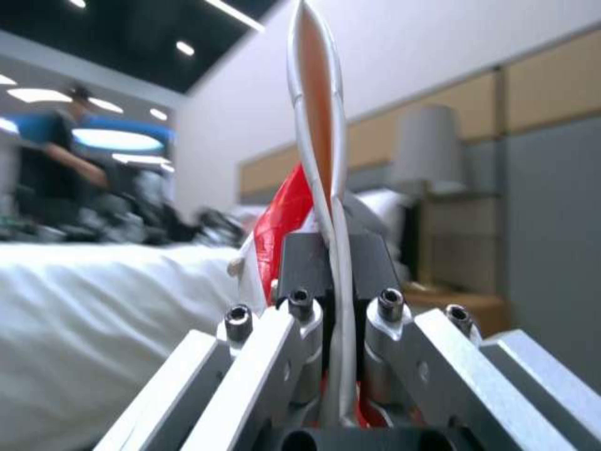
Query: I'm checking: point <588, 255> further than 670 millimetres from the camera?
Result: Yes.
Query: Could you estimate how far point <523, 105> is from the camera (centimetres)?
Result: About 99.3 centimetres.
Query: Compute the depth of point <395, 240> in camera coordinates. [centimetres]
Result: About 129.2 centimetres.
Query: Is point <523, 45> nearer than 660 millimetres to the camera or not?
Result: No.
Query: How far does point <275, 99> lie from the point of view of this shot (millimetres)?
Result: About 2618 millimetres.
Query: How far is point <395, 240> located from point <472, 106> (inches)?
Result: About 18.6 inches.
